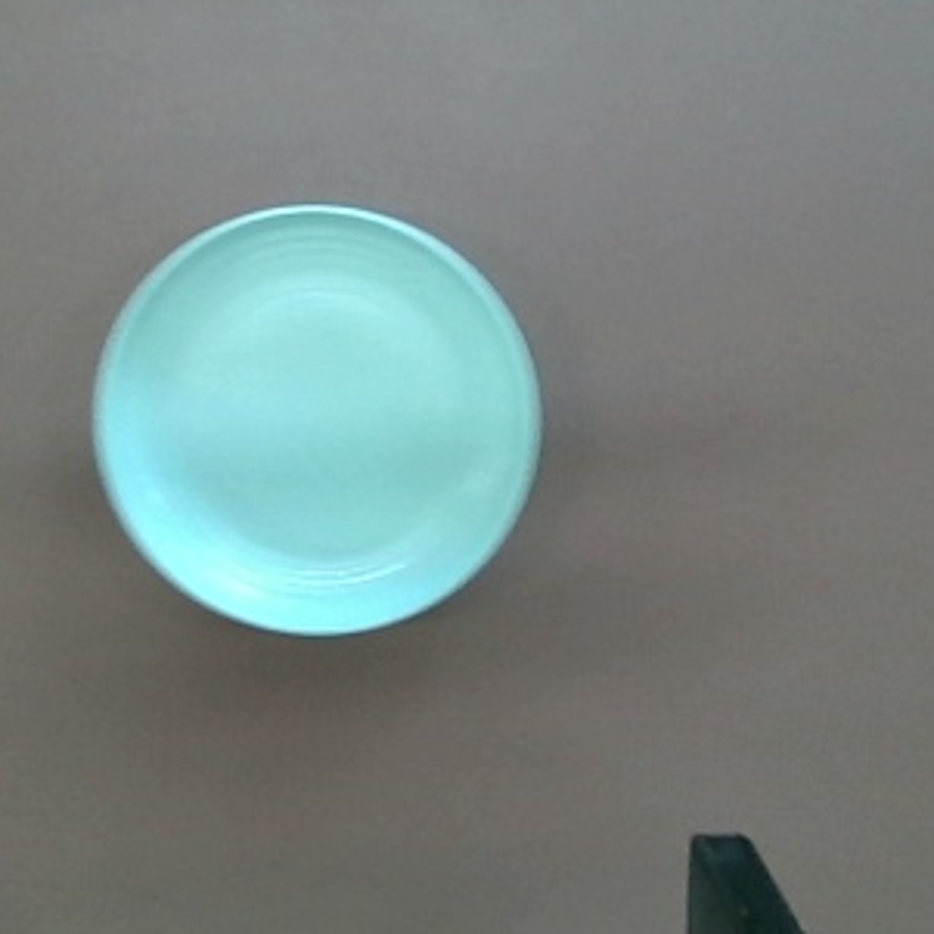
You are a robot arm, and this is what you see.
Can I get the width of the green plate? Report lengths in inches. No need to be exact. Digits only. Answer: 8
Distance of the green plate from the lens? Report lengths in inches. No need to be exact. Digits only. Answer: 22
